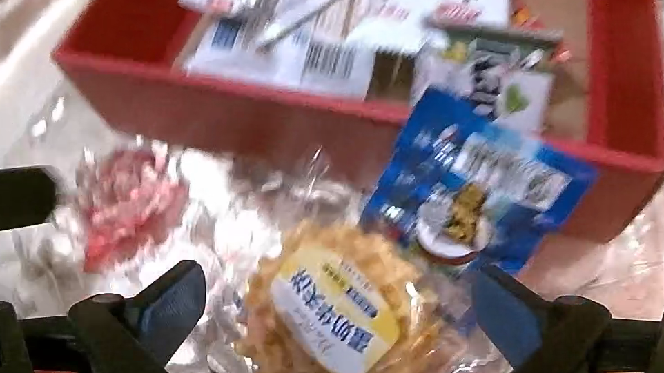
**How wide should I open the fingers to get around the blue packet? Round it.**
6 cm

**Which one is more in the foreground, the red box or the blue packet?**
the blue packet

